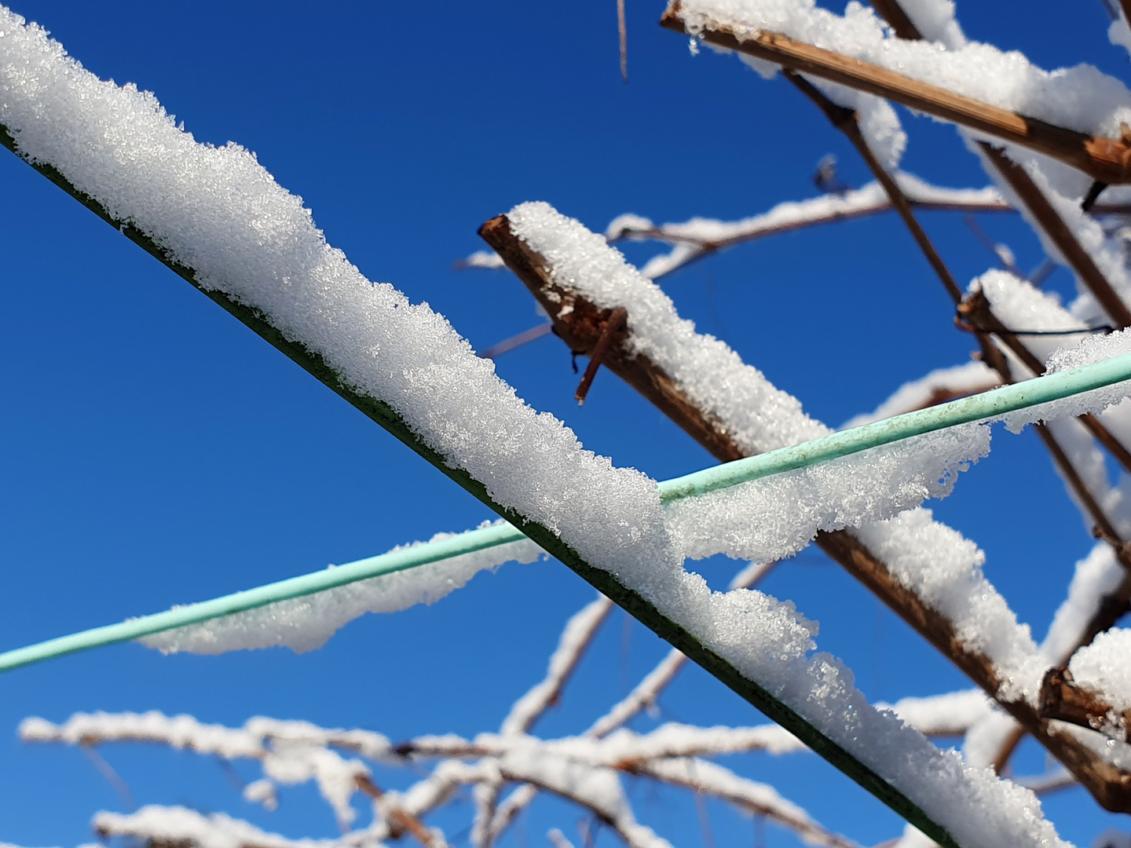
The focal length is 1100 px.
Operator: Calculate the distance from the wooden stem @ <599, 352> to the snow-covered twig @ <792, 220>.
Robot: Somewhere around 19.1 centimetres.
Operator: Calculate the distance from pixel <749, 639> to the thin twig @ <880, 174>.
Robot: Somewhere around 16.4 centimetres.
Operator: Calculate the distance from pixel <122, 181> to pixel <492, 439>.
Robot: Somewhere around 5.9 centimetres.
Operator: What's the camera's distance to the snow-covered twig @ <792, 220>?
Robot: Maybe 40.0 centimetres.
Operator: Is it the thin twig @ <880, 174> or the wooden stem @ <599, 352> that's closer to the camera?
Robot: Closer: the wooden stem
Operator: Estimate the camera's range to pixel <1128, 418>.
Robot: I'd estimate 27.0 centimetres.
